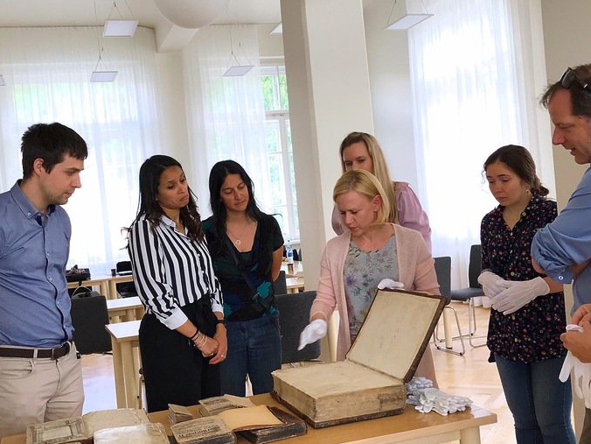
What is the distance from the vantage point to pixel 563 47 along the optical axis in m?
2.48

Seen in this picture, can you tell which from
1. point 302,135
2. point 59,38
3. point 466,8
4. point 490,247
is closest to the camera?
point 490,247

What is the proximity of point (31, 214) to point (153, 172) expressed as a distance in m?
0.56

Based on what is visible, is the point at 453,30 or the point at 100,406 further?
the point at 453,30

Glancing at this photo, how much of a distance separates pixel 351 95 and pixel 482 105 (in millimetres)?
3980

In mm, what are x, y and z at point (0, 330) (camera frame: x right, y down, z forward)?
(-974, 358, 2244)

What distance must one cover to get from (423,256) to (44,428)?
1378 mm

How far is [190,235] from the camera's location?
111 inches

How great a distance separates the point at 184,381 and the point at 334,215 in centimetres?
105

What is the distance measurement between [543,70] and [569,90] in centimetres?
567

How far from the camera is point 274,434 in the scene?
1708 mm

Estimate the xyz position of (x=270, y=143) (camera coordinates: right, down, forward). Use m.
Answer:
(-0.42, -1.30, 11.52)

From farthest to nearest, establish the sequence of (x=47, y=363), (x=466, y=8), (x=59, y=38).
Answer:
(x=59, y=38), (x=466, y=8), (x=47, y=363)

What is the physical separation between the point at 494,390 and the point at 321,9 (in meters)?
2.90

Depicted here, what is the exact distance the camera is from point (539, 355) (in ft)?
8.39

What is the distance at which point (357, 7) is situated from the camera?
4681 millimetres

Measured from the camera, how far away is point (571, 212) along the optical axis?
2.06 m

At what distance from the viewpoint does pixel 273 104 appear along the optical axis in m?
11.7

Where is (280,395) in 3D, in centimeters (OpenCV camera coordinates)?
(-5, 51, 203)

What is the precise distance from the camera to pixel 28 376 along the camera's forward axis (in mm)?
2250

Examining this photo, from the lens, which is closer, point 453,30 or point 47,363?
point 47,363

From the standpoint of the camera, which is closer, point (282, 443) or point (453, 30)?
point (282, 443)

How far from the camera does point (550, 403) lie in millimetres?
2539
